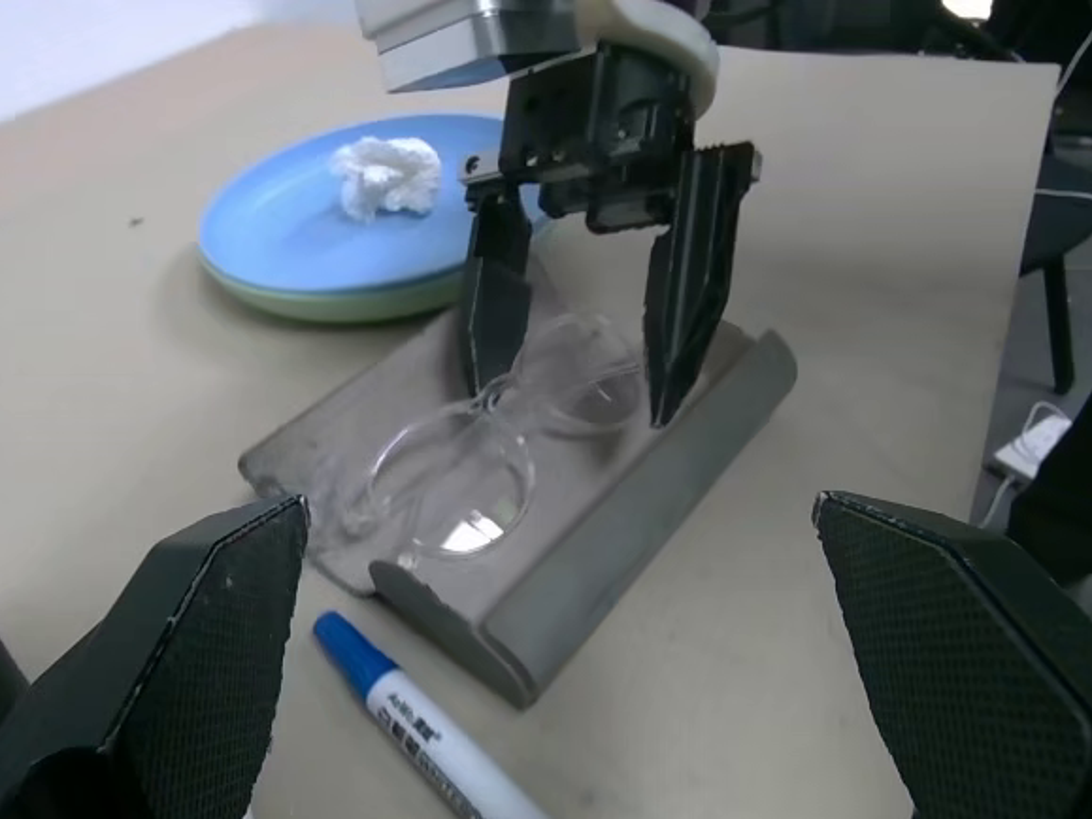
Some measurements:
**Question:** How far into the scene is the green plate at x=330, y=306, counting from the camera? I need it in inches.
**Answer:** 12.9 in

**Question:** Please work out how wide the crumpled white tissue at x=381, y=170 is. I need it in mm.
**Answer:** 36 mm

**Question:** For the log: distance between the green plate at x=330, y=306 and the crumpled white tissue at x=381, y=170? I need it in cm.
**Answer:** 10.3 cm

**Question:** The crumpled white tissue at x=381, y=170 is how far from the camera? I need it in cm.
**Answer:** 38.7 cm

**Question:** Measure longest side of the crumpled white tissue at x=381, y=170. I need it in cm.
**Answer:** 5.2 cm

